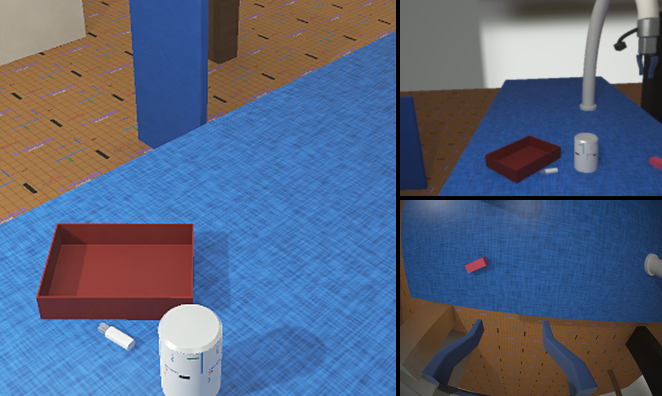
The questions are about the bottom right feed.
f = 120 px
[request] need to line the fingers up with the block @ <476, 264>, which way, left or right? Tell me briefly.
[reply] With the gripper as reference, the block @ <476, 264> sits to the left.
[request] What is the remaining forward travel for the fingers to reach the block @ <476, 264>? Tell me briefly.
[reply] Along the tool axis, the block @ <476, 264> sits beyond the tool tip by 25.3 cm.
